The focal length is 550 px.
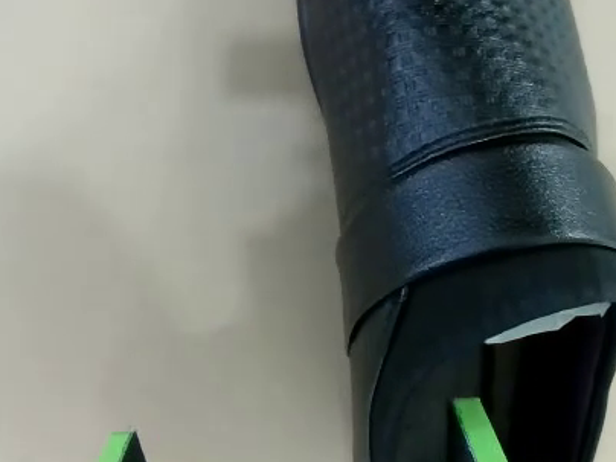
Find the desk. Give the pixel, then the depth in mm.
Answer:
(25, 200), 181 mm

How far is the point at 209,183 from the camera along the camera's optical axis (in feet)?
0.607

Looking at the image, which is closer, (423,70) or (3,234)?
(423,70)

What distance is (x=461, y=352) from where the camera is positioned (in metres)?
0.102

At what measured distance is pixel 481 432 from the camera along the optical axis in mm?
115

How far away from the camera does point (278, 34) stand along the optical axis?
0.175 meters

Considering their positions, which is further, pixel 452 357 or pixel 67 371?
pixel 67 371

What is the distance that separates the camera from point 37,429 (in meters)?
0.204

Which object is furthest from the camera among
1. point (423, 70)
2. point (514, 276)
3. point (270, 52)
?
point (270, 52)

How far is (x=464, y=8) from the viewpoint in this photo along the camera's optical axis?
0.393 feet

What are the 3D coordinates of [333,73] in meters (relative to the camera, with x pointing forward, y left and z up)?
(0.143, -0.007, 0.042)

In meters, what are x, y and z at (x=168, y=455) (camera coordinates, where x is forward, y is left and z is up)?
(0.211, 0.058, -0.092)

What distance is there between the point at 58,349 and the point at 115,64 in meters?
0.109

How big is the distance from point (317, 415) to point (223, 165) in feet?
0.341

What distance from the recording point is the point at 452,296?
103 mm

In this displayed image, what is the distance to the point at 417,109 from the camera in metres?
0.118

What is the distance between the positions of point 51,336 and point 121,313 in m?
0.032

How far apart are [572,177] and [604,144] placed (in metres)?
0.110
